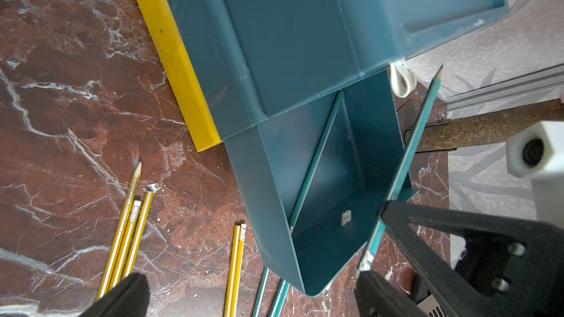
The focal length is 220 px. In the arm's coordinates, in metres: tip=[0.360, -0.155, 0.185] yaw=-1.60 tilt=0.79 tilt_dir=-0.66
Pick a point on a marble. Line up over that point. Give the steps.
Marble: pixel (59, 106)
Going straight down, the gripper lands at: (172, 229)
Offset right in the image ≈ -0.107 m
Offset up in the image ≈ 0.114 m
Image right, in the arm's axes = (cos(yaw), sin(yaw)) = (cos(-1.60), sin(-1.60)) = (-0.029, -1.000)
Image up, in the arm's axes = (-sin(yaw), cos(yaw)) = (1.000, -0.029)
Move = offset right × image right + offset up × image up = -0.107 × (-0.029, -1.000) + 0.114 × (1.000, -0.029) = (0.117, 0.104) m
New position = tip + move = (0.360, -0.155) + (0.117, 0.104) = (0.477, -0.051) m
Distance to move = √(0.117² + 0.104²) = 0.157 m
Lined up before moving (within 0.02 m)? 0.157 ≥ 0.02, so no
